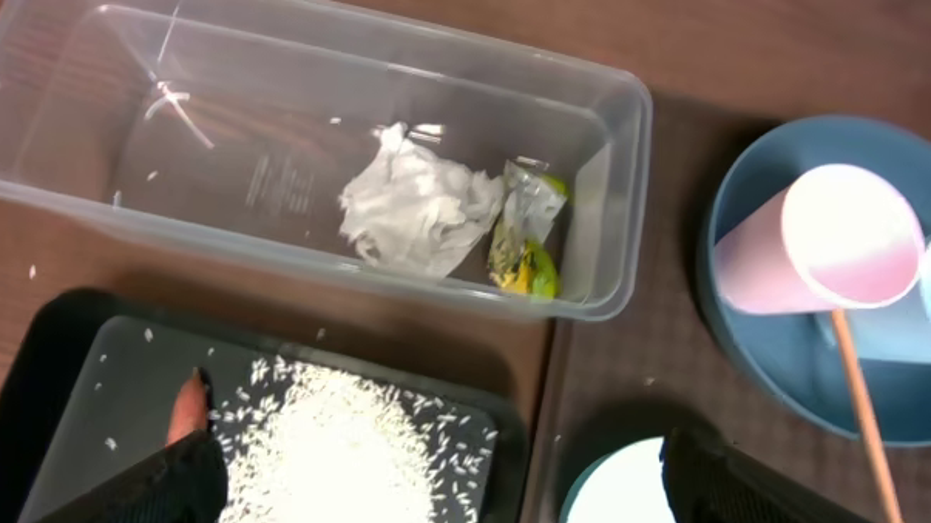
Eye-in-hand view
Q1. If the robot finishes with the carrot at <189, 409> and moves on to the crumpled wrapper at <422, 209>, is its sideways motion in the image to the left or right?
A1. right

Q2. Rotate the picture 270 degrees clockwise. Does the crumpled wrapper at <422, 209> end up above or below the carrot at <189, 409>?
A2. above

